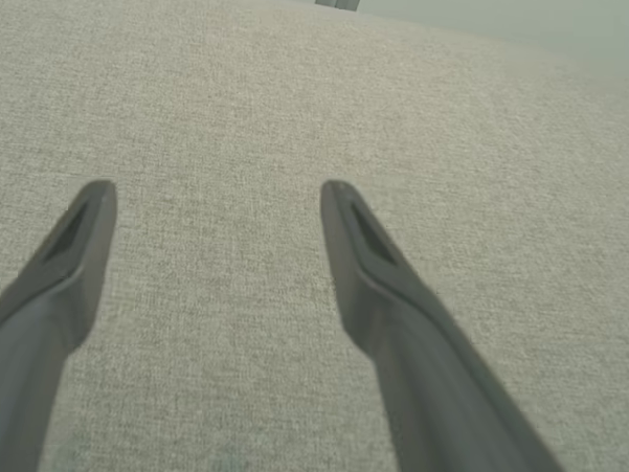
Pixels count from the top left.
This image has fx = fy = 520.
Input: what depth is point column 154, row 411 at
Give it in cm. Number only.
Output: 16
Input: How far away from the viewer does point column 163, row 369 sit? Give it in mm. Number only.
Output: 172
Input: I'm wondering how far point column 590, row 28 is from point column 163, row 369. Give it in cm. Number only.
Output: 93
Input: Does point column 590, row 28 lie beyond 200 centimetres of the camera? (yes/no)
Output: no
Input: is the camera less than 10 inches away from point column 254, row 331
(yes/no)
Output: yes
